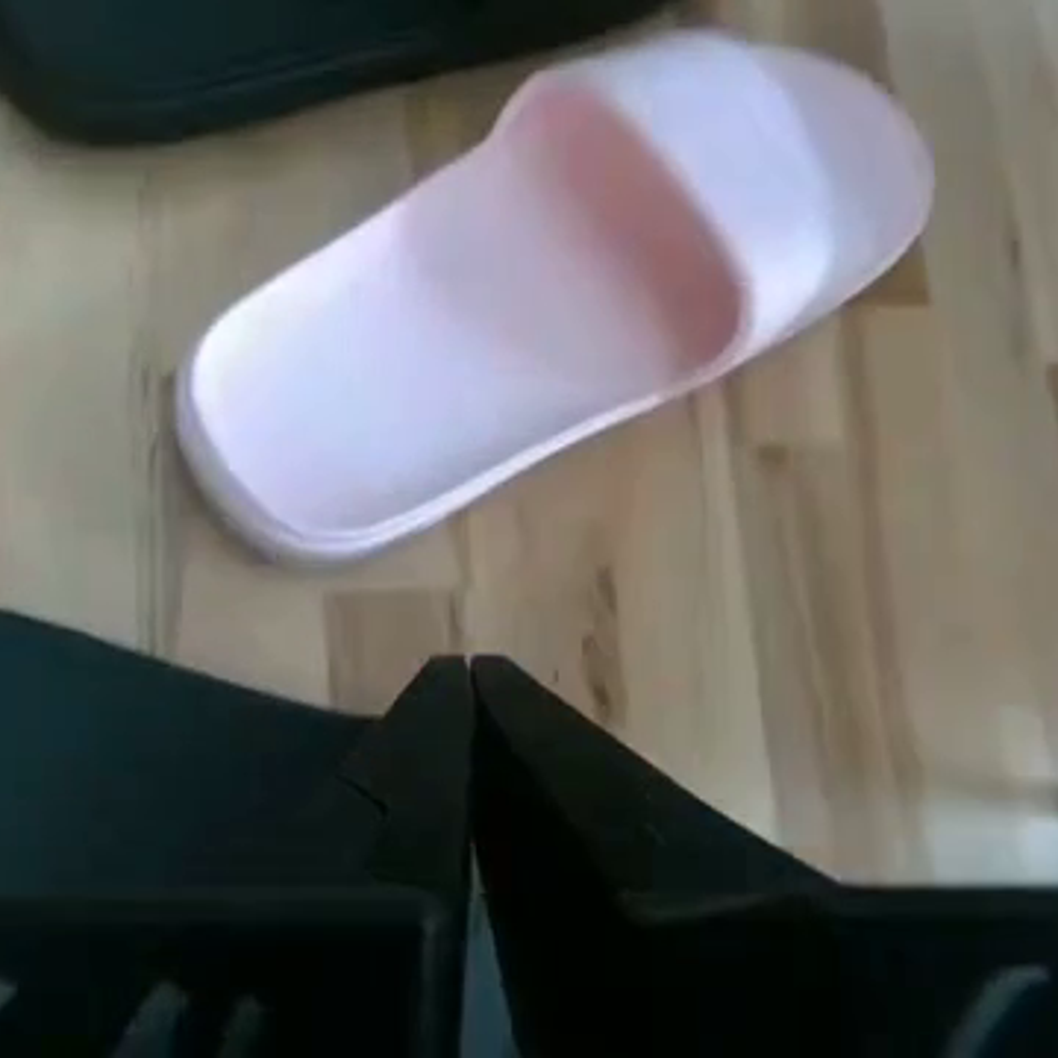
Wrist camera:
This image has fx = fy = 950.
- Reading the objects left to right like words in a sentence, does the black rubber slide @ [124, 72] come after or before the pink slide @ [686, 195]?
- Before.
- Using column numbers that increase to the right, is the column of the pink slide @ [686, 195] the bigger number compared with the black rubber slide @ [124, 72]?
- Yes.
